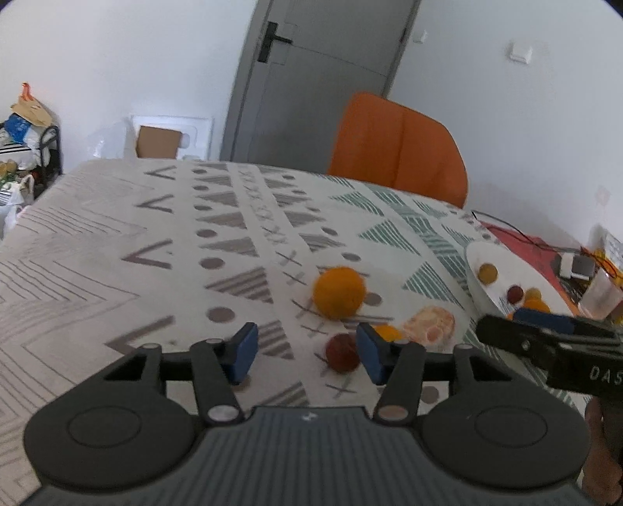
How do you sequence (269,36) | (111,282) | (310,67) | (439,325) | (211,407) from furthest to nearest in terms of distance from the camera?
(310,67)
(269,36)
(439,325)
(111,282)
(211,407)

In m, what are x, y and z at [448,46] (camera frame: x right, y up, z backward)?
(0.696, 1.065, -1.030)

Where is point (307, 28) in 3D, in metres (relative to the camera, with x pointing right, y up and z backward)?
(-0.011, 1.207, -1.157)

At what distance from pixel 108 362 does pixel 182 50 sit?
5.059 feet

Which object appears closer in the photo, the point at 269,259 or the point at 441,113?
the point at 269,259

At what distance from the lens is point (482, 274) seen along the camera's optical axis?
1.014 feet

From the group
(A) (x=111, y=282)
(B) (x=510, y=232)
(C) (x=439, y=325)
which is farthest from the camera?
(B) (x=510, y=232)

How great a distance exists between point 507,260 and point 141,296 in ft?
1.403

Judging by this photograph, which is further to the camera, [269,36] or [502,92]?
[269,36]

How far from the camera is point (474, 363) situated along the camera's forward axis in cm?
8.3

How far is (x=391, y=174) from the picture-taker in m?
0.762

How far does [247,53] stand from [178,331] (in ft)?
4.937

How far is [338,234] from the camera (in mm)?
304

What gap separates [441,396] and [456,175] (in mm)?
771

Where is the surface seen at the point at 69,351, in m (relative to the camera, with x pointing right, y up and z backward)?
(-0.139, -0.054, -0.119)

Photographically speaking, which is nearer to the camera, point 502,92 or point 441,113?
point 502,92

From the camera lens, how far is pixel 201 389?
2.68 inches

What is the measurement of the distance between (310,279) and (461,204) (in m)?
0.742

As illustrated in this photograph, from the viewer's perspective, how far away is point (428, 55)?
1.166 m

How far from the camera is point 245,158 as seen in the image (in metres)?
1.541

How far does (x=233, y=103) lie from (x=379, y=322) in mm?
1480

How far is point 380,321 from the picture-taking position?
0.222 meters

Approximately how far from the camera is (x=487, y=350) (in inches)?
8.67
